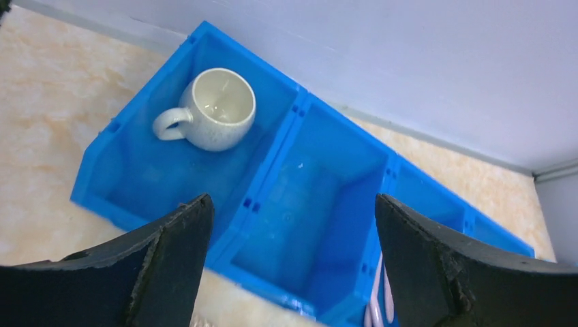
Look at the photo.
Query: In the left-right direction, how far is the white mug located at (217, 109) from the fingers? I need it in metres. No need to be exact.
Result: It's 0.11 m to the left.
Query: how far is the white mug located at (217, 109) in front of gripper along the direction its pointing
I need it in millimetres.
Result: Close to 238 mm.
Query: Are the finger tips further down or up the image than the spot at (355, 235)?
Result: The finger tips are further up in the image.
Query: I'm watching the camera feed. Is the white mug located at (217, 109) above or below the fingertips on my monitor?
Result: The white mug located at (217, 109) appears above the fingertips in the 2D image.
